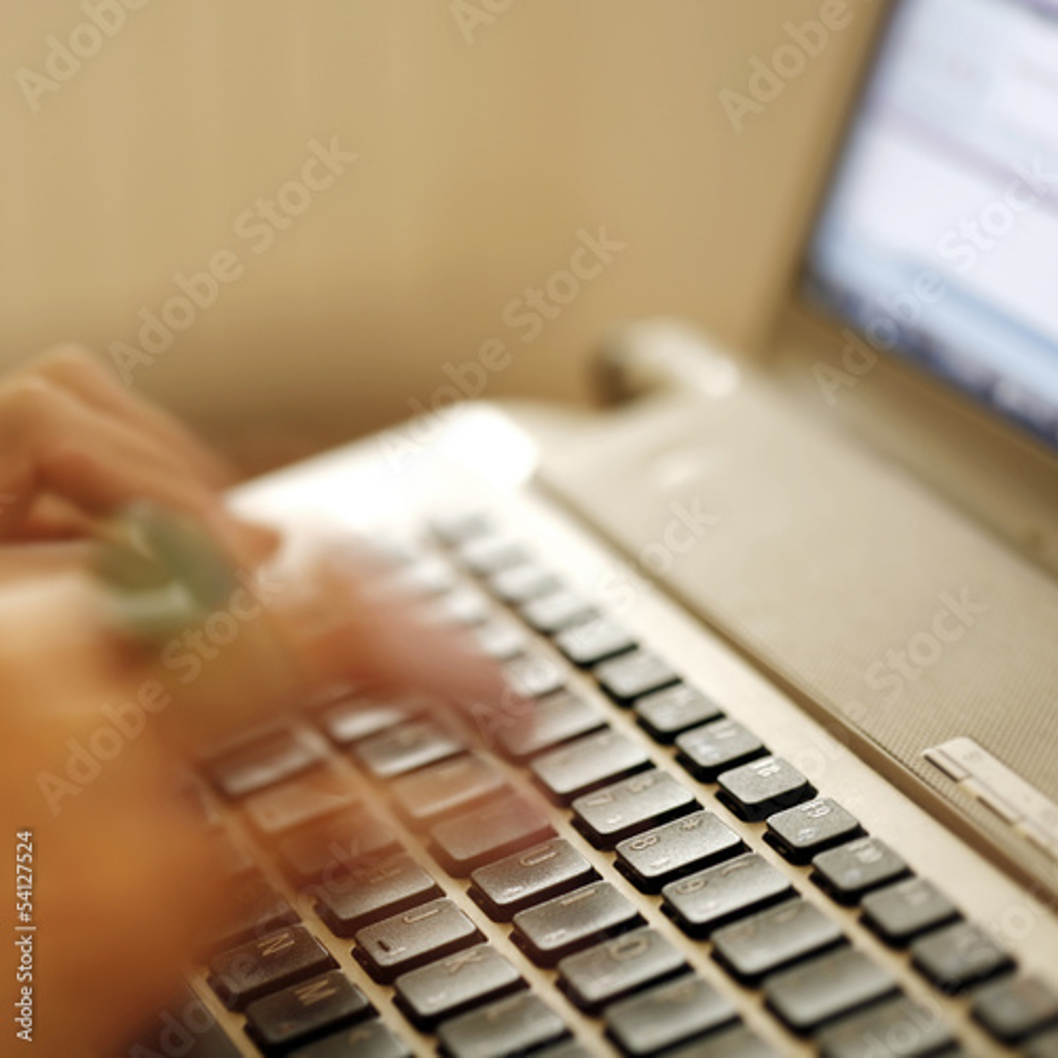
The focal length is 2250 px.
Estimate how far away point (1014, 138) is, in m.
0.33
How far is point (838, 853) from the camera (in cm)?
28.7
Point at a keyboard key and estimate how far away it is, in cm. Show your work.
Position in the image: (724, 894)
Endpoints: (669, 910), (783, 877)
Span in the image = sqrt((783 - 669)^2 + (910 - 877)^2) = 119 px
Actual span ≈ 1.5 cm
Distance = focal length * actual span / span in the image = 2250 * 1.5 / 119 = 28.4 cm
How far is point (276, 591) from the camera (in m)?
0.34
